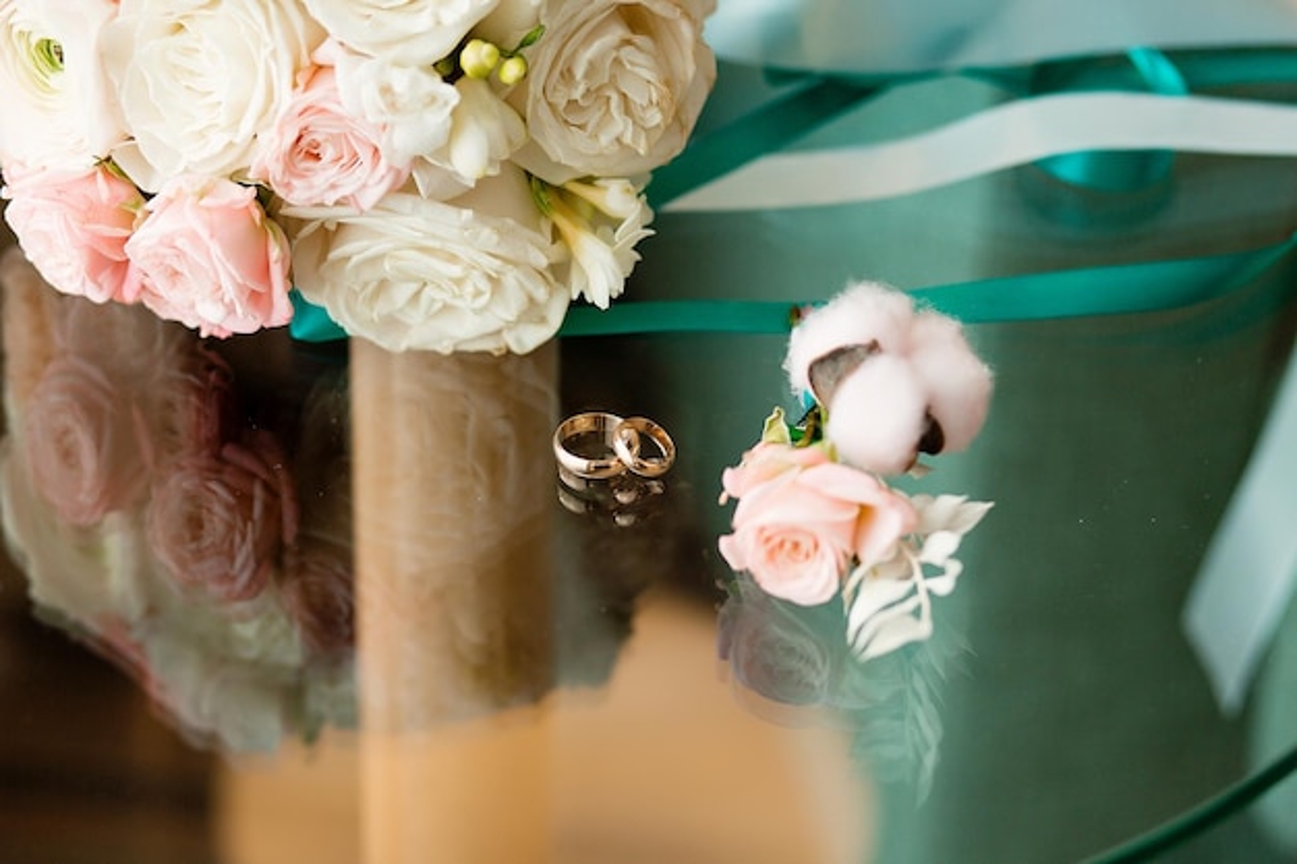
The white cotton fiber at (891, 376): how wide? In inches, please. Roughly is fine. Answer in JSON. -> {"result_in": 2}
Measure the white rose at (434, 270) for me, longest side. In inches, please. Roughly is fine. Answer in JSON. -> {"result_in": 3}
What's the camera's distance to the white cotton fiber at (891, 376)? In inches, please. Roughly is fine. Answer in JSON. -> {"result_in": 28}
